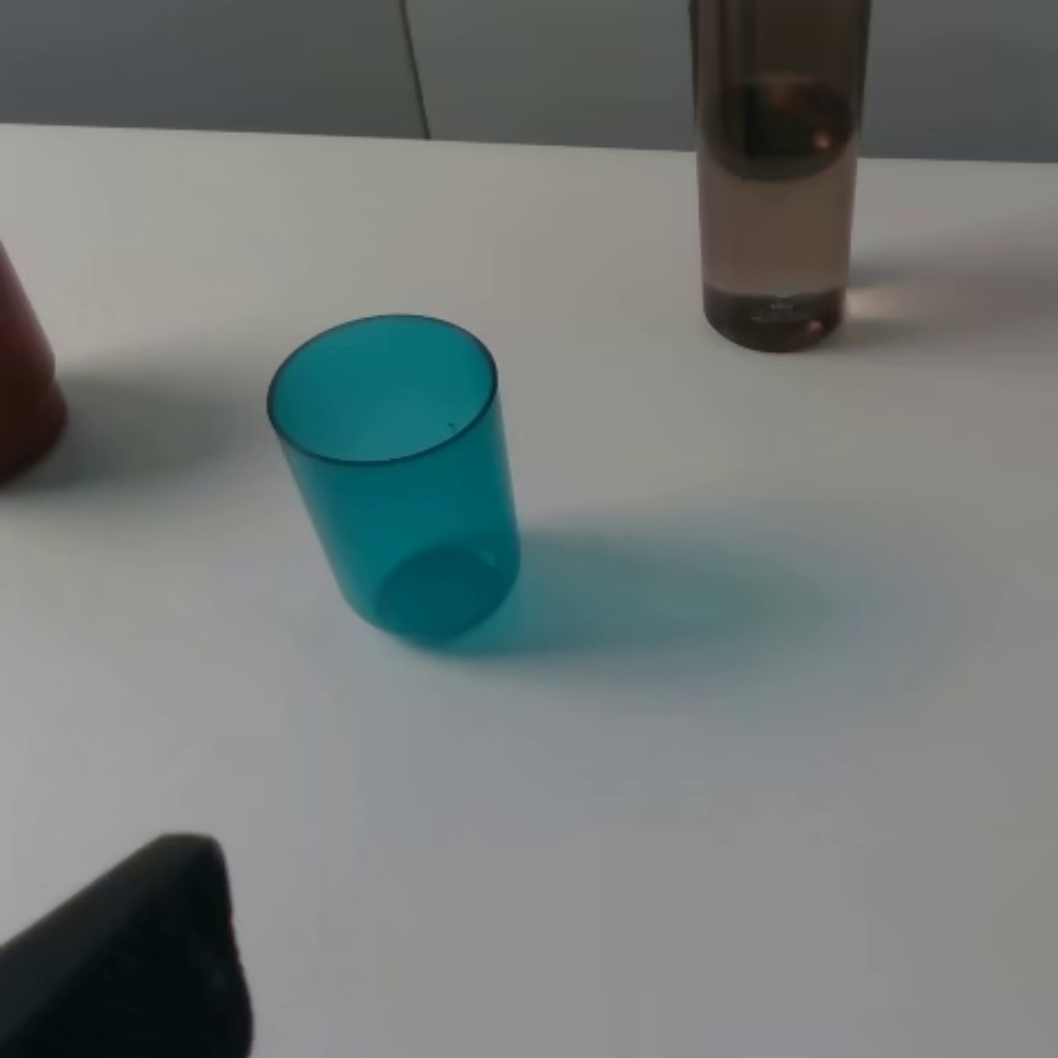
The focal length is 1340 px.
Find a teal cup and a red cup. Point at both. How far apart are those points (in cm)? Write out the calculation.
Teal cup: at (404, 474), depth ≈ 39.6 cm
Red cup: at (20, 366), depth ≈ 50.4 cm
Offset in the image plane ≈ 17.2 cm
Depth offset = 50.4 - 39.6 = 10.8 cm
Straight-line distance = sqrt(offset in the image plane^2 + depth offset^2) = sqrt(17.2^2 + 10.8^2) = 20.3 cm
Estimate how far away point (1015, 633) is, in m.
0.47
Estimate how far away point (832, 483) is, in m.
0.52
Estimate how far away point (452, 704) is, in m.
0.45
